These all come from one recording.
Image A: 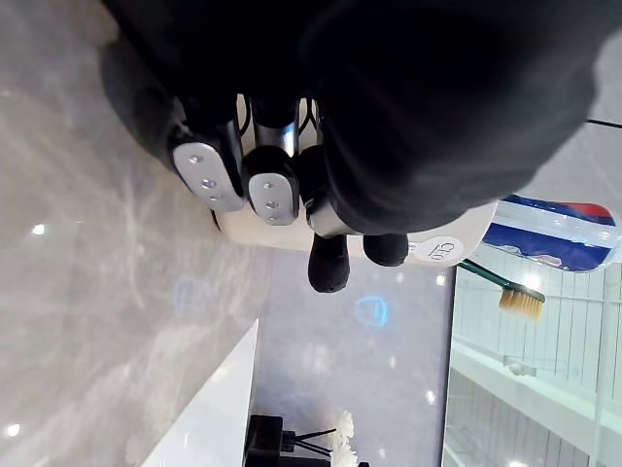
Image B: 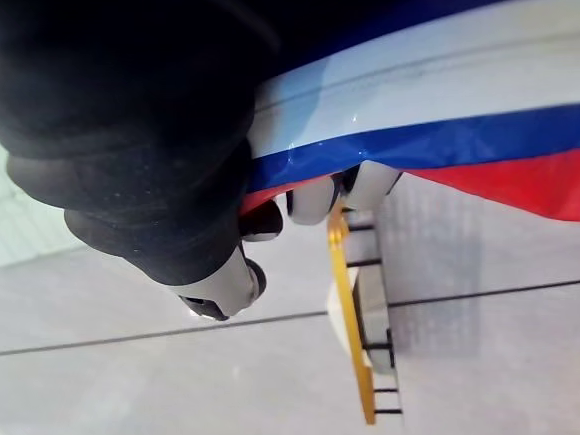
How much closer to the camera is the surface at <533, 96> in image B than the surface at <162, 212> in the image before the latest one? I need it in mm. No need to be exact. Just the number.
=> 31
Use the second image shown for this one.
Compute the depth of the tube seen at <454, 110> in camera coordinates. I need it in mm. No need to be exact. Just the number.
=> 56
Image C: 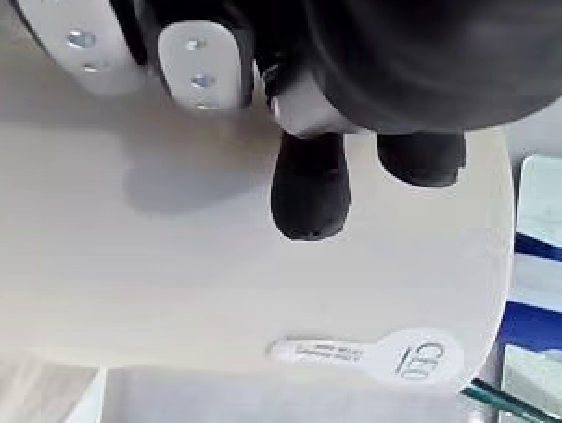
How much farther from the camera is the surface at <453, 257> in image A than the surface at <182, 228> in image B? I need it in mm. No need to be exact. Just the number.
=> 98
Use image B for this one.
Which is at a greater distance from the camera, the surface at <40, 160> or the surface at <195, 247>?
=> surface at <195, 247>
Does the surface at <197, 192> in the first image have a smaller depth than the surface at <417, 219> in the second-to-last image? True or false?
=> true
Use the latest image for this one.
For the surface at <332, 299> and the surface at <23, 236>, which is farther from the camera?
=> surface at <332, 299>
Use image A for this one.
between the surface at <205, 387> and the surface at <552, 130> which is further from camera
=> surface at <205, 387>
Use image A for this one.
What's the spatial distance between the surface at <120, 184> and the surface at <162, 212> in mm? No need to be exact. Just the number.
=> 21
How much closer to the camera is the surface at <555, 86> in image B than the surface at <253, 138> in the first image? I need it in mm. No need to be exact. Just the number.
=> 74
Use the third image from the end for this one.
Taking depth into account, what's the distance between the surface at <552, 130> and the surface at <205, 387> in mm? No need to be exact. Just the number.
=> 171
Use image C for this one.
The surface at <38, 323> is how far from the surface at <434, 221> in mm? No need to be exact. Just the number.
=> 89
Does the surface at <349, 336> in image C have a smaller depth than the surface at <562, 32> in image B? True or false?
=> false
